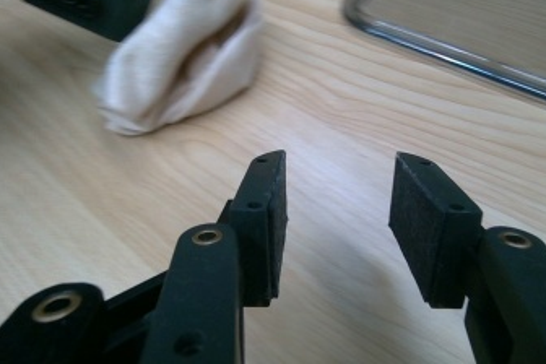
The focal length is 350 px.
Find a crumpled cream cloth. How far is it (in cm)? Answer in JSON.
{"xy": [184, 59], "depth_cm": 15.9}
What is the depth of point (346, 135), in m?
0.154
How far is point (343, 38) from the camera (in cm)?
19.4
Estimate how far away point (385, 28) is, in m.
0.194
